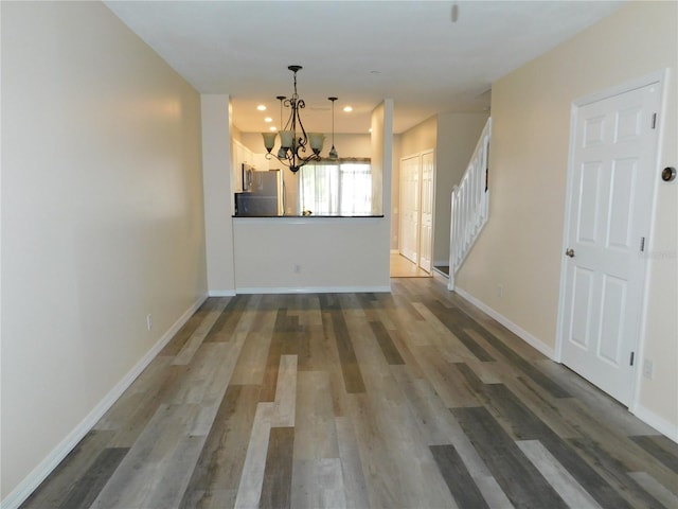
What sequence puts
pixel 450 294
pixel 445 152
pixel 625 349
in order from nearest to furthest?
pixel 625 349, pixel 450 294, pixel 445 152

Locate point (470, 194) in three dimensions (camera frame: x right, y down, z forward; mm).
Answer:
(1685, -765, 5441)

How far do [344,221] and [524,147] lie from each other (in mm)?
2548

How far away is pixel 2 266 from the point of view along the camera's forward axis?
176 centimetres

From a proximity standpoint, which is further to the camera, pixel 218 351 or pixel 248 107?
pixel 248 107

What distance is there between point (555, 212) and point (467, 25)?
64.6 inches

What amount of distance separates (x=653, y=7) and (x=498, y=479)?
2.80 meters

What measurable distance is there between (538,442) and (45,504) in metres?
2.45

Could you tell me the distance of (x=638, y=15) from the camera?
8.63 ft

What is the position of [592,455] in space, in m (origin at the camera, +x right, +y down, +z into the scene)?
(1.34, 1.06, 2.25)

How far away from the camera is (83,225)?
95.9 inches

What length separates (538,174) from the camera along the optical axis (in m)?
3.82

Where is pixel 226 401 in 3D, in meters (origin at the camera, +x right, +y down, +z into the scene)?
(-0.75, 0.98, 2.83)

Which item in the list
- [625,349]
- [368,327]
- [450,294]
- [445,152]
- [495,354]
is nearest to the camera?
[625,349]

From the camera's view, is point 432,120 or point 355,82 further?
point 432,120

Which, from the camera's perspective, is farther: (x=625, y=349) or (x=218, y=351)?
(x=218, y=351)

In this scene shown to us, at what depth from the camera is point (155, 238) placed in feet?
12.0

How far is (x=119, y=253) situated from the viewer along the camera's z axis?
2926mm

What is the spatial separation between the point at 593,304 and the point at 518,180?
1532 mm

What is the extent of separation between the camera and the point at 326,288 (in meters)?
6.01

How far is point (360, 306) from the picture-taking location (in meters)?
5.24

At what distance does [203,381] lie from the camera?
3127mm

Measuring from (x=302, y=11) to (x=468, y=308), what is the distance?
3727mm
